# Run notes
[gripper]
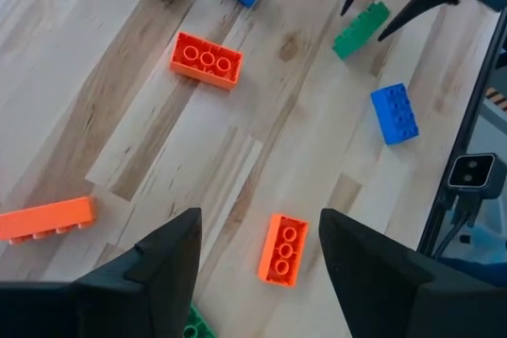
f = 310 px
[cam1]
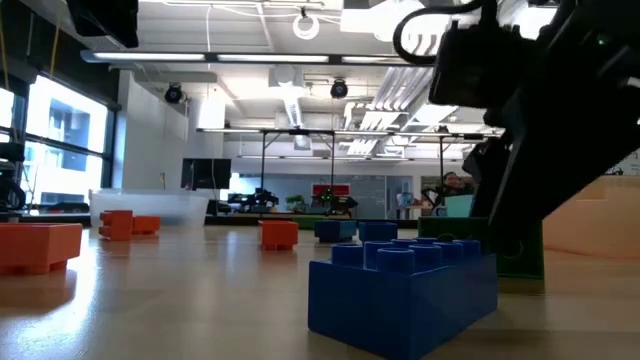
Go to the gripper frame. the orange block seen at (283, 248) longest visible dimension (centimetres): 6.5
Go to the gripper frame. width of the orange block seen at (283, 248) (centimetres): 3.8
